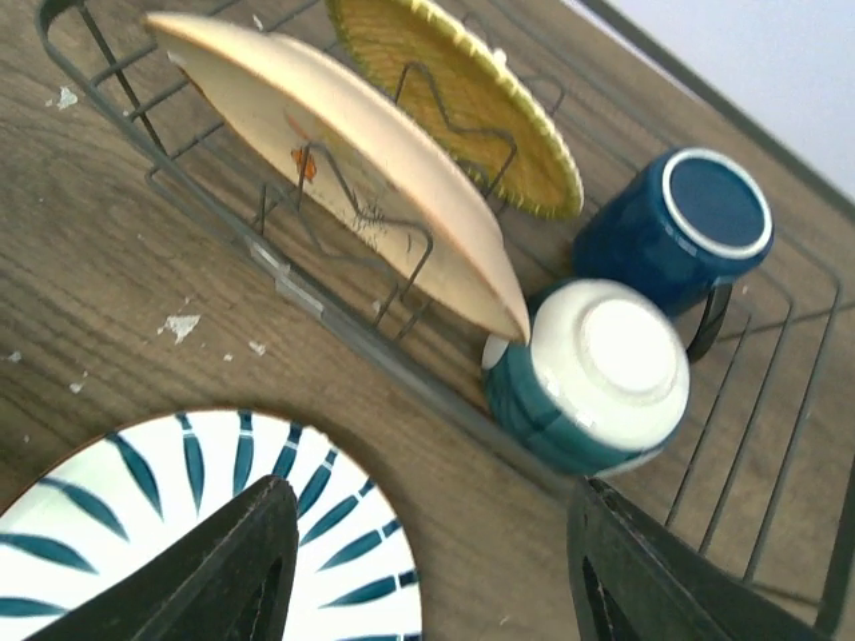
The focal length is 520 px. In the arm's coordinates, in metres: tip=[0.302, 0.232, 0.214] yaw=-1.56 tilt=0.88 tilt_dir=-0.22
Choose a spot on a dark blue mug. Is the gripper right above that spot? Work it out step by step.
Dark blue mug: at (687, 227)
Spot straight below the gripper: (329, 533)
Error right in the image ≈ 0.167 m
Error up in the image ≈ 0.150 m
Image right, in the arm's axes = (cos(yaw), sin(yaw)) = (cos(-1.56), sin(-1.56)) = (0.011, -1.000)
Image up, in the arm's axes = (-sin(yaw), cos(yaw)) = (1.000, 0.011)
Move = error right × image right + error up × image up = 0.167 × (0.011, -1.000) + 0.150 × (1.000, 0.011) = (0.152, -0.165) m
Target = tip + move = (0.302, 0.232) + (0.152, -0.165) = (0.454, 0.067) m
Distance to move = √(0.152² + (-0.165)²) = 0.224 m
Lined up (within 0.02 m)? 0.224 ≥ 0.02, so no
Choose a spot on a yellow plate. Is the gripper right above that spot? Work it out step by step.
Yellow plate: at (388, 34)
Spot straight below the gripper: (329, 533)
Error right in the image ≈ 0.002 m
Error up in the image ≈ 0.246 m
Image right, in the arm's axes = (cos(yaw), sin(yaw)) = (cos(-1.56), sin(-1.56)) = (0.011, -1.000)
Image up, in the arm's axes = (-sin(yaw), cos(yaw)) = (1.000, 0.011)
Move = error right × image right + error up × image up = 0.002 × (0.011, -1.000) + 0.246 × (1.000, 0.011) = (0.246, 0.001) m
Target = tip + move = (0.302, 0.232) + (0.246, 0.001) = (0.548, 0.233) m
Distance to move = √(0.246² + 0.001²) = 0.246 m
Lined up (within 0.02 m)? 0.246 ≥ 0.02, so no
